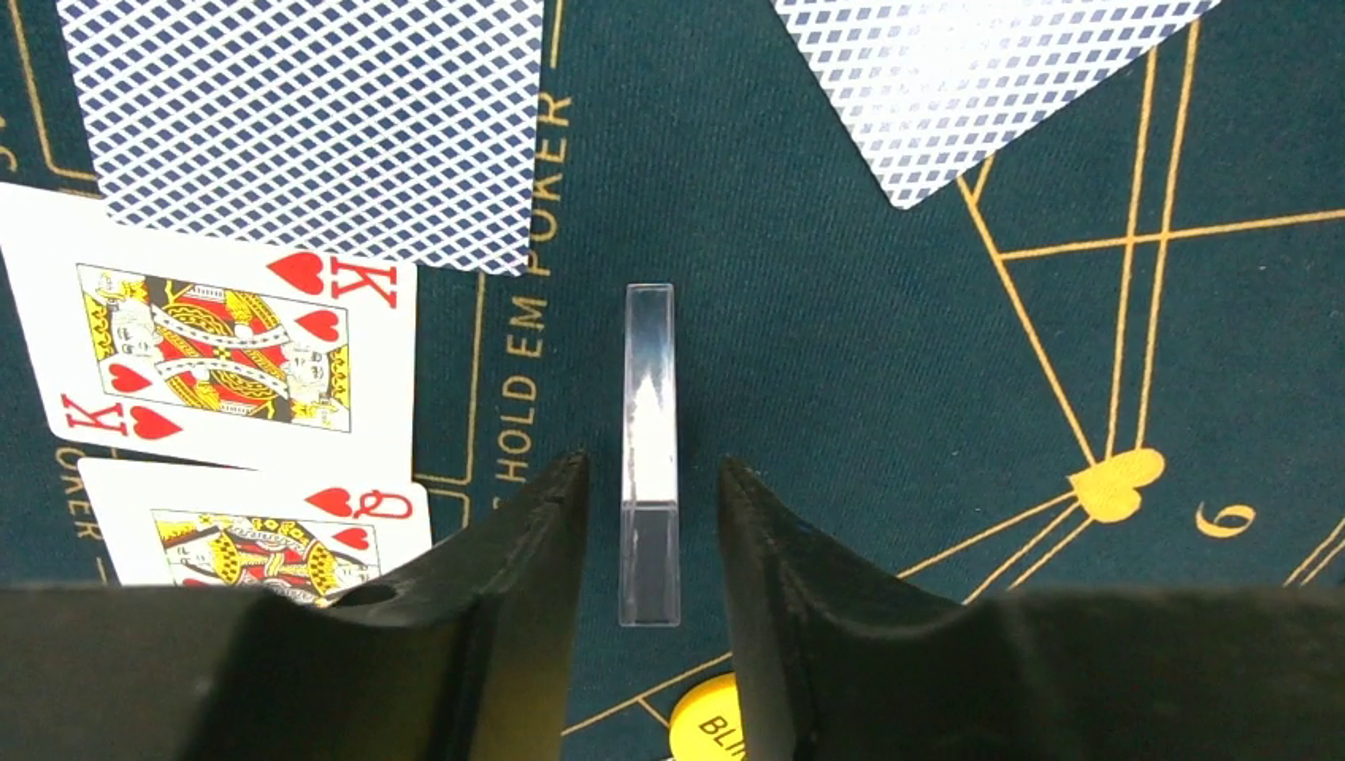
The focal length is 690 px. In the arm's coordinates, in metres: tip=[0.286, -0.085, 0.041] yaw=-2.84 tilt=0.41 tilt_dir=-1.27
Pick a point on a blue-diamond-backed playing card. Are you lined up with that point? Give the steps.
Blue-diamond-backed playing card: at (319, 126)
Going straight down, the gripper lands at: (649, 427)
Offset right in the image ≈ -0.065 m
Offset up in the image ≈ 0.068 m
Image right, in the arm's axes = (cos(yaw), sin(yaw)) = (cos(-2.84), sin(-2.84)) = (-0.955, -0.297)
Image up, in the arm's axes = (-sin(yaw), cos(yaw)) = (0.297, -0.955)
Move = offset right × image right + offset up × image up = -0.065 × (-0.955, -0.297) + 0.068 × (0.297, -0.955) = (0.082, -0.046) m
Goal = tip + move = (0.286, -0.085) + (0.082, -0.046) = (0.368, -0.131) m
Distance to move = √(0.082² + (-0.046)²) = 0.094 m
Lined up (within 0.02 m)? 0.094 ≥ 0.02, so no
